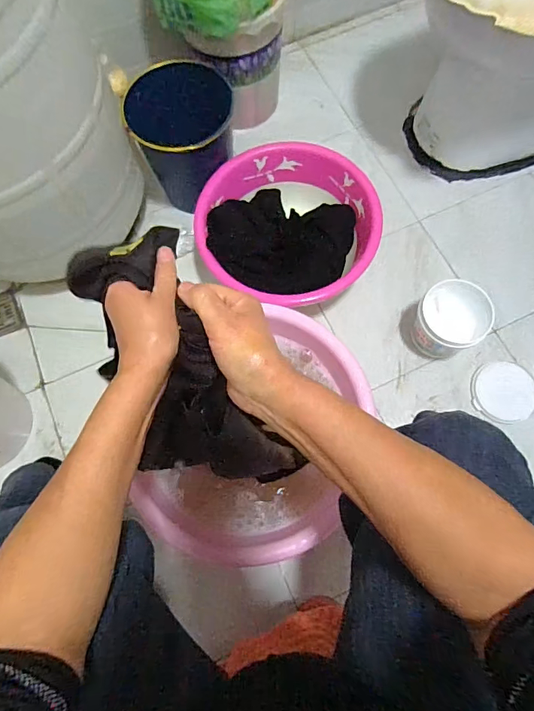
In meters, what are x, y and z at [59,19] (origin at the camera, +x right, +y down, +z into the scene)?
(-0.282, -0.458, 0.575)

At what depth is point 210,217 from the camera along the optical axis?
890mm

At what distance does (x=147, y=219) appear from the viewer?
1.00 metres

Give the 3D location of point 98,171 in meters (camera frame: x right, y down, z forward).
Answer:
(-0.288, -0.315, 0.724)

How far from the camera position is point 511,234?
942 millimetres

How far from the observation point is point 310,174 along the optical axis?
898 mm

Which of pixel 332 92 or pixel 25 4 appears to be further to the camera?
pixel 332 92

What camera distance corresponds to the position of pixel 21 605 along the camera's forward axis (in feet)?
0.91

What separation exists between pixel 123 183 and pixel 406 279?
2.011 feet

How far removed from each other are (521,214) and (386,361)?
47.5cm

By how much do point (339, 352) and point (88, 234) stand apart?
53.5 centimetres

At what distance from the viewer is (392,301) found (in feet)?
2.95

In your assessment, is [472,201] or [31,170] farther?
[472,201]

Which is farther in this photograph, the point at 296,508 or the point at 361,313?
the point at 361,313

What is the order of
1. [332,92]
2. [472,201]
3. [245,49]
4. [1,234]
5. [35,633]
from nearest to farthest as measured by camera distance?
1. [35,633]
2. [1,234]
3. [245,49]
4. [472,201]
5. [332,92]

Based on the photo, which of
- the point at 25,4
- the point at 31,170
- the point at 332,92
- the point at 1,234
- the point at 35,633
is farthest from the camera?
the point at 332,92

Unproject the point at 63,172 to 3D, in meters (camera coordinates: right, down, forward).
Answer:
(-0.322, -0.290, 0.669)

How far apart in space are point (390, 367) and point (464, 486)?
58.8cm

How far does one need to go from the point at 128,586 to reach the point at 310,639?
0.930 feet

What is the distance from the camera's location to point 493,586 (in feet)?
0.88

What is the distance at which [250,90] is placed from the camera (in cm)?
95.1

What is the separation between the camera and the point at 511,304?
88.3cm
